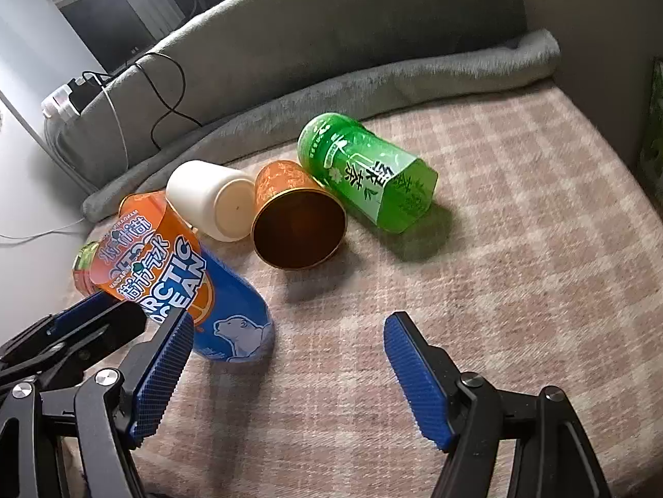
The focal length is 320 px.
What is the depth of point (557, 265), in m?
0.144
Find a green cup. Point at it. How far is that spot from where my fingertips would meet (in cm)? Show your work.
Where the fingertips would meet: at (288, 319), depth ≈ 12.9 cm
Green cup: at (367, 178), depth ≈ 20.5 cm
Forward = object depth − fingertip depth = 20.5 − 12.9 = 7.6 cm
Right of the fingertips ≈ 5.3 cm
Down from the fingertips ≈ -7.3 cm
Distance = √(forward² + right² + down²) = √(7.6² + 5.3² + (-7.3)²) = 11.8 cm
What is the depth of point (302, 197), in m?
0.267
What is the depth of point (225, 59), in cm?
35.6
